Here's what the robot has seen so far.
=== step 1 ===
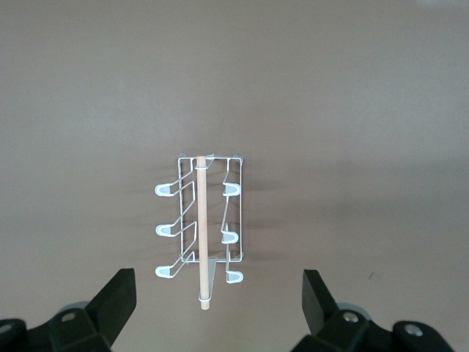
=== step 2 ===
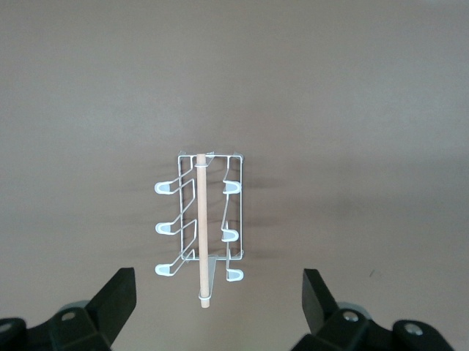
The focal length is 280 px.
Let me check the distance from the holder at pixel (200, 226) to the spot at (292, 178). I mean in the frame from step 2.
roughly 0.253 m
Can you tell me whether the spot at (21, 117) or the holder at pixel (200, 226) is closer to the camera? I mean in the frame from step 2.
That's the holder at pixel (200, 226).
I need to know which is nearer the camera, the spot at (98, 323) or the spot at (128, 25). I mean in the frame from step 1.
The spot at (98, 323), by the look of it.
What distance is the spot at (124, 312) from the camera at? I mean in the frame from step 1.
Roughly 0.137 m from the viewpoint.
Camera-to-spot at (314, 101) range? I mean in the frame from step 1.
About 0.585 m.
